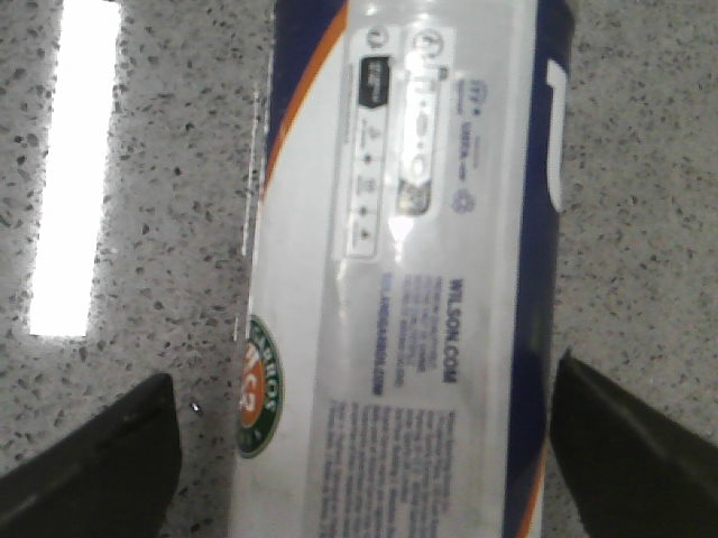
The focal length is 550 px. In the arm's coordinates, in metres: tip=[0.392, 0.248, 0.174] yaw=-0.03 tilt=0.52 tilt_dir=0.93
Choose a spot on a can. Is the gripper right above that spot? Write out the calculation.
Can: pixel (395, 378)
Where the gripper would land: (366, 406)
Offset right in the image ≈ -0.005 m, ignoring height (the point only appears right of the landing spot because of the viewpoint)
Offset up in the image ≈ 0.012 m
Image right, in the arm's axes = (cos(yaw), sin(yaw)) = (cos(-0.03), sin(-0.03)) = (1.000, -0.030)
Image up, in the arm's axes = (-sin(yaw), cos(yaw)) = (0.030, 1.000)
Move = offset right × image right + offset up × image up = -0.005 × (1.000, -0.030) + 0.012 × (0.030, 1.000) = (-0.005, 0.012) m
Goal = tip + move = (0.392, 0.248) + (-0.005, 0.012) = (0.387, 0.260) m
Distance to move = √((-0.005)² + 0.012²) = 0.013 m
Lined up (within 0.02 m)? 0.013 < 0.02, so yes
